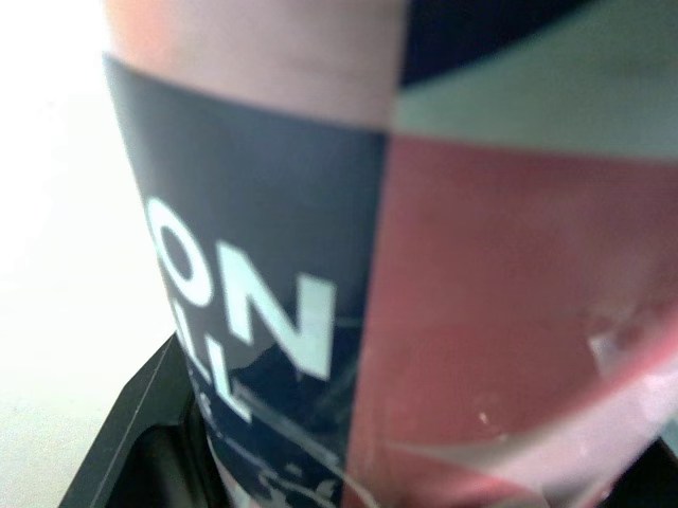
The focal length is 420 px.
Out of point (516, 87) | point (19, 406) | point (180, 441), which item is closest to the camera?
point (516, 87)

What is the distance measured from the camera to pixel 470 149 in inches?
1.62

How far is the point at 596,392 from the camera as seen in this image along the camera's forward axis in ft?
0.17

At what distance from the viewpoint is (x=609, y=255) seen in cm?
4.6

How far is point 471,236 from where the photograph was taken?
4.3 centimetres

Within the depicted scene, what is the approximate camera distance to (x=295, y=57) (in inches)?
1.54

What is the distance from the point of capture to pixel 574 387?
0.05 metres

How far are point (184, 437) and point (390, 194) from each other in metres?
0.05

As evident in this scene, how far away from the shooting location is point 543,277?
0.146 ft

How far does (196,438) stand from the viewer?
6.4cm

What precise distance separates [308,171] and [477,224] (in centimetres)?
1.8

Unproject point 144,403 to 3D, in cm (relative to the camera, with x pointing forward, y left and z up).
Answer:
(6.3, 3.0, -2.3)

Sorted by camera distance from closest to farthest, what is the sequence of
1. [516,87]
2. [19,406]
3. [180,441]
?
[516,87], [180,441], [19,406]

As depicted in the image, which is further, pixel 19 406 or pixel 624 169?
pixel 19 406

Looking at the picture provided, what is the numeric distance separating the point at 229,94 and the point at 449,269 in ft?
0.09

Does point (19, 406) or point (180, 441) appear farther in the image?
point (19, 406)

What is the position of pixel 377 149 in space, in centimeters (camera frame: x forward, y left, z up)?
(4.0, -0.4, 1.0)

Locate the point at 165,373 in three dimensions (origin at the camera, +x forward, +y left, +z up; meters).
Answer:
(0.068, 0.029, -0.020)

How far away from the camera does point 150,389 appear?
0.07 metres

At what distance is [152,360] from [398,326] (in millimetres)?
48
